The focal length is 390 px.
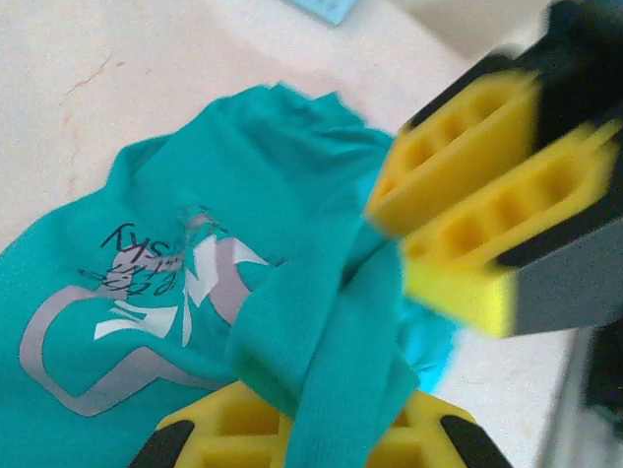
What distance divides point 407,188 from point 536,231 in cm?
4.1

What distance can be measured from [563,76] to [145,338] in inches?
8.21

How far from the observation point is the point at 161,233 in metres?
0.255

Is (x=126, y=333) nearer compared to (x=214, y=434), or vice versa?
(x=214, y=434)

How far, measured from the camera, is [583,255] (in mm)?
82

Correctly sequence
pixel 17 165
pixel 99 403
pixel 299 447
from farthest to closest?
pixel 17 165
pixel 99 403
pixel 299 447

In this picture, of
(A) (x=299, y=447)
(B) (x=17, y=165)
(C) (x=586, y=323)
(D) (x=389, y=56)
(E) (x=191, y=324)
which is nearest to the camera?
(A) (x=299, y=447)

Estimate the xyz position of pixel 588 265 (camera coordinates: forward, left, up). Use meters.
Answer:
(0.084, -0.061, -0.007)

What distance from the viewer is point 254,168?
30.2cm

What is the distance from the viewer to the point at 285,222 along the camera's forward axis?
286 millimetres

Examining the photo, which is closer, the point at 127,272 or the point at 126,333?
the point at 126,333

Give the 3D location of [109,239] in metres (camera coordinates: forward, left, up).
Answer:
(0.239, 0.125, -0.004)

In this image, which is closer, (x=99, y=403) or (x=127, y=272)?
(x=99, y=403)

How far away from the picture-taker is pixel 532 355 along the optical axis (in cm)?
33.8

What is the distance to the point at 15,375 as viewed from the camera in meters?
0.189

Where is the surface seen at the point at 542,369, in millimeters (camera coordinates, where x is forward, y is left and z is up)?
(334, -202, -118)

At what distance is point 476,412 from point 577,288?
0.810ft

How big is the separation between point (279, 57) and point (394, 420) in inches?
16.40

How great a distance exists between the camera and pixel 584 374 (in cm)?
34.5

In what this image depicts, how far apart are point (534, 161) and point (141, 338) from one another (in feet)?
0.637

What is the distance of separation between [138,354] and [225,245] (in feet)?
0.251

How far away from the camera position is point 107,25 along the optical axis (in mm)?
357

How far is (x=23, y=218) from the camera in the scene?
0.253 meters
